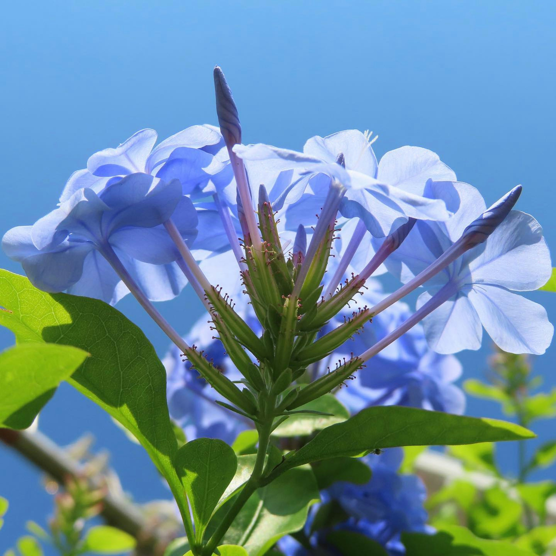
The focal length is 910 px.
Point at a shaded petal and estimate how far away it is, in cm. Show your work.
Location: (512, 320)
Opposite edges: (471, 290), (548, 346)
Apparent size = sqrt((548 - 471)^2 + (346 - 290)^2) = 95 px
Actual size ≈ 1.3 cm
Depth = focal length * actual size / apparent size = 910 * 1.3 / 95 = 12.5 cm
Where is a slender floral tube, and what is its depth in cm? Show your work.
Location: (231, 140)
Opposite edges: (217, 65), (257, 249)
Apparent size = sqrt((257 - 217)^2 + (249 - 65)^2) = 188 px
Actual size ≈ 2.5 cm
Depth = focal length * actual size / apparent size = 910 * 2.5 / 188 = 12.1 cm
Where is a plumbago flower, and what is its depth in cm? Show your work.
Location: (481, 278)
Opposite edges: (437, 188), (537, 353)
Apparent size = sqrt((537 - 437)^2 + (353 - 188)^2) = 193 px
Actual size ≈ 2.7 cm
Depth = focal length * actual size / apparent size = 910 * 2.7 / 193 = 12.7 cm
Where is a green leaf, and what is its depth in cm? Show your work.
Location: (399, 434)
Opposite edges: (286, 456), (531, 432)
Apparent size = sqrt((531 - 286)^2 + (456 - 432)^2) = 246 px
Actual size ≈ 3.2 cm
Depth = focal length * actual size / apparent size = 910 * 3.2 / 246 = 11.8 cm
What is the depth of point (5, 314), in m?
0.118
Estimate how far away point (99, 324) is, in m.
0.119
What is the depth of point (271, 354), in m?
0.120
